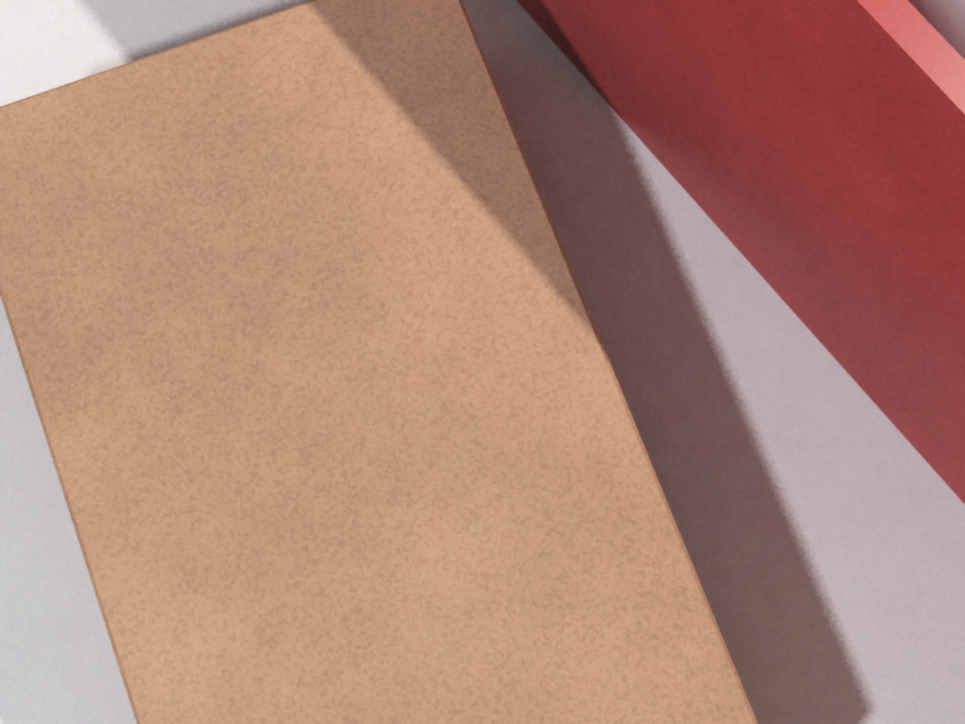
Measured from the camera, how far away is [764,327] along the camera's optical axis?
1.193 feet

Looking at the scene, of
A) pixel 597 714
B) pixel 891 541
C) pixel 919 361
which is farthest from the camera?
pixel 891 541

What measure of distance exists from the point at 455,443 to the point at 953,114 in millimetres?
110

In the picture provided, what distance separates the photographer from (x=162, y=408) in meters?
0.31

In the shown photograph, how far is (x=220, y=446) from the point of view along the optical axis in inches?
12.17

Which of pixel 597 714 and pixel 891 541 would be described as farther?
pixel 891 541

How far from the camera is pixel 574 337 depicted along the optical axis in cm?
31.5

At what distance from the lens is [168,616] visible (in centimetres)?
30.1

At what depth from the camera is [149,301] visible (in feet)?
1.04

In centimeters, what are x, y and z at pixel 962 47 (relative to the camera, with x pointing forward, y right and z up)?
(33.5, 9.8, 6.4)

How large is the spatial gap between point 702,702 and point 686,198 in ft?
0.40

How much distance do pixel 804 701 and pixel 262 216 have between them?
5.90 inches

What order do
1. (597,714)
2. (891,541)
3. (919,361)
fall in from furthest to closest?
(891,541), (919,361), (597,714)

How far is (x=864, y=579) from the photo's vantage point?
13.78 inches

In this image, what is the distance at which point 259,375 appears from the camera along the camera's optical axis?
0.31m

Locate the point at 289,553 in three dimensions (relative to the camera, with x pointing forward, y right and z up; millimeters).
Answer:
(304, -36, -35)

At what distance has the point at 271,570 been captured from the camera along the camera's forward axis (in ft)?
1.00

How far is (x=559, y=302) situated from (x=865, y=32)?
0.279 feet

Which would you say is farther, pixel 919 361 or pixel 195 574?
pixel 919 361

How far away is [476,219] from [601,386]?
0.04 meters

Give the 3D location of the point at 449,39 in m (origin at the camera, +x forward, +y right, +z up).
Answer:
(0.330, -0.007, 0.065)

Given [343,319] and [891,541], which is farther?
[891,541]

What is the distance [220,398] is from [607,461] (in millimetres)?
74
